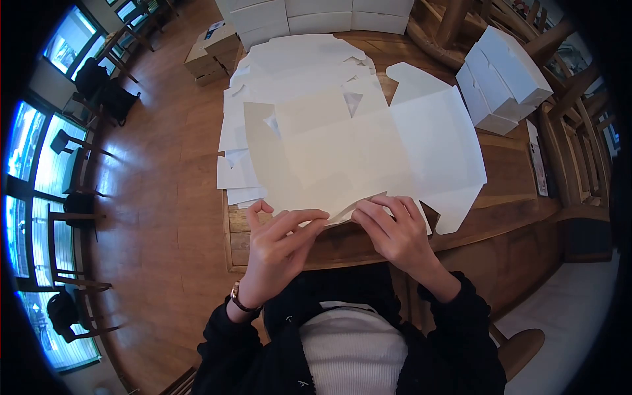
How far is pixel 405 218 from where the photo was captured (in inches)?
9.08

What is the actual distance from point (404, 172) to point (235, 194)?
290 mm

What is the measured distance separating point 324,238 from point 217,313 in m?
0.236

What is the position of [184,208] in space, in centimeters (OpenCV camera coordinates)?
(-87.4, 5.3, 114.3)

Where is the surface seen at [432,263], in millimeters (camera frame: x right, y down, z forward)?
(165, 88, 242)

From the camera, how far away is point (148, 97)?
55.59 inches

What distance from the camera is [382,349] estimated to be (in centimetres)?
22.1

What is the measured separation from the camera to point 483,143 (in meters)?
0.321

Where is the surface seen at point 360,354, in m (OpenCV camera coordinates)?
(0.061, 0.210, 0.214)

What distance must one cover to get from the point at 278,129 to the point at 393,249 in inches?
10.01

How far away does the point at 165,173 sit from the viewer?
118.0 cm

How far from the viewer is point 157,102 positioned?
1.327 m

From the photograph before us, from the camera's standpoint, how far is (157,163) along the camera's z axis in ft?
3.978

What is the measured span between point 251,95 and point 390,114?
264mm

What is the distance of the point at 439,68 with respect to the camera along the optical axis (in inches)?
15.05

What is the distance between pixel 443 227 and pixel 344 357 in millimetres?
247

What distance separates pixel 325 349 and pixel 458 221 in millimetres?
278

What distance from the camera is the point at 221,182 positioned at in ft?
1.090
